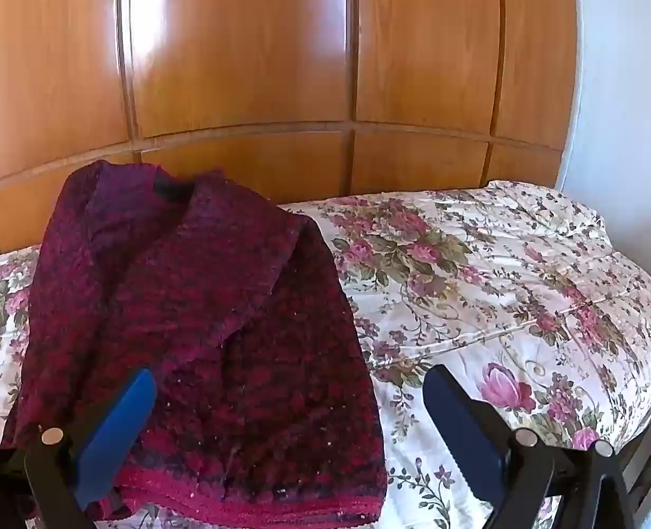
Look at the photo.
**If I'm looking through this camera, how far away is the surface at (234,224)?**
The camera is separated from the surface at (234,224) by 16.3 inches.

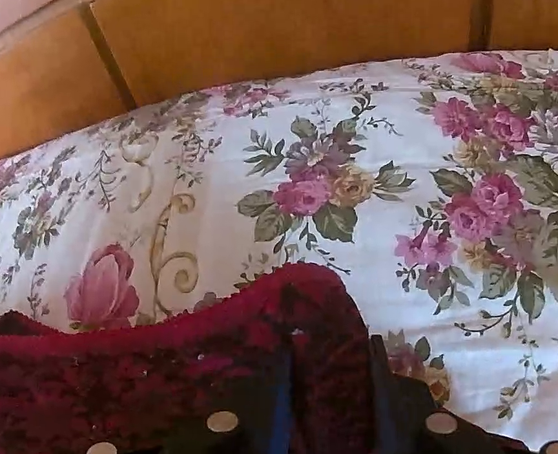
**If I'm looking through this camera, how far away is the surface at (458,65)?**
The camera is separated from the surface at (458,65) by 12.3 inches.

